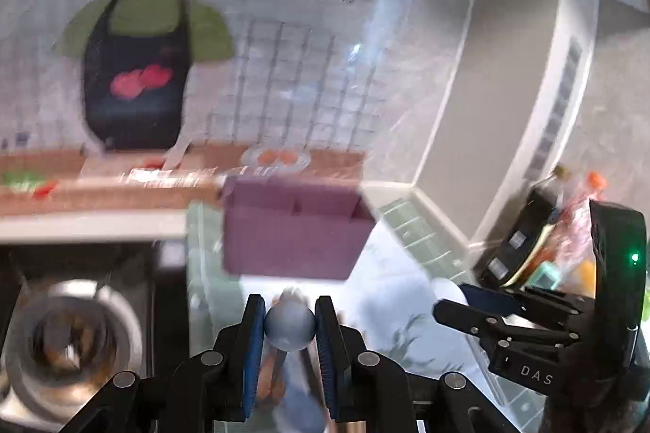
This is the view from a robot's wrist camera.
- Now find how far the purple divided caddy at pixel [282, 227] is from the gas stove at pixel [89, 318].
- About 9.4 in.
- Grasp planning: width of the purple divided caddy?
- About 7.0 in.
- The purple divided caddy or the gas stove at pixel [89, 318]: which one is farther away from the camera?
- The purple divided caddy.
